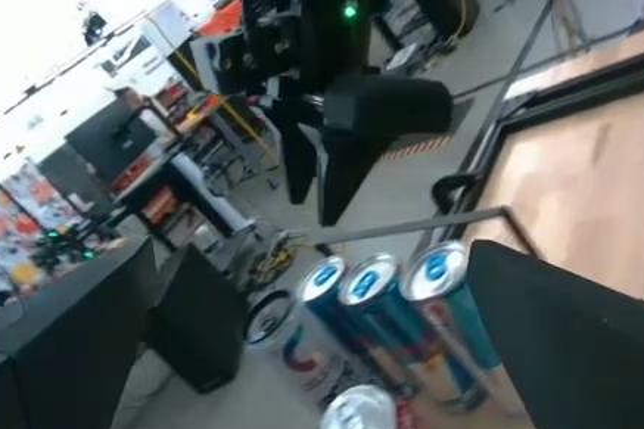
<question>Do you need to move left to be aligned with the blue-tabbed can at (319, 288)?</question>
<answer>no</answer>
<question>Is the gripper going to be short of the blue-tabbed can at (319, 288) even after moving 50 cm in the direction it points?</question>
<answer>no</answer>
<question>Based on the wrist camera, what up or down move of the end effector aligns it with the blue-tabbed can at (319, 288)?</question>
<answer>down by 17.2 cm</answer>
